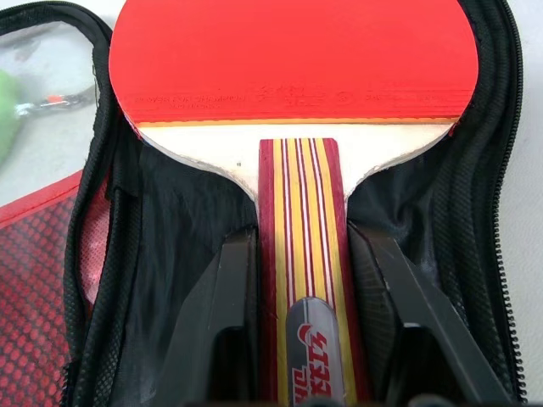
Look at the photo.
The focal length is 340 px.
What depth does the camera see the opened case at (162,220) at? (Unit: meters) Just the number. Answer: 0.118
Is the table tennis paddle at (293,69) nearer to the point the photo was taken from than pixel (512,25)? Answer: Yes
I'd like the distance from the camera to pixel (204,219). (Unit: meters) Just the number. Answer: 0.115
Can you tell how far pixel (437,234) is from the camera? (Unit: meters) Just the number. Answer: 0.109
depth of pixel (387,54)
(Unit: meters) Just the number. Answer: 0.119
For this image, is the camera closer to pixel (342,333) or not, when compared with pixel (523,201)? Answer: Yes
